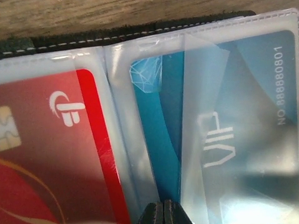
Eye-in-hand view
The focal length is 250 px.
Camera distance of the surface at (256, 163) in meters? No need to be exact. Digits only.
0.09
Please identify which of the surface at (193, 5) and the red credit card located at (22, 163) is nearest the camera.
red credit card located at (22, 163)
What's the distance from my viewpoint to the surface at (17, 123) in meters? No need to be exact. Digits only.
0.07
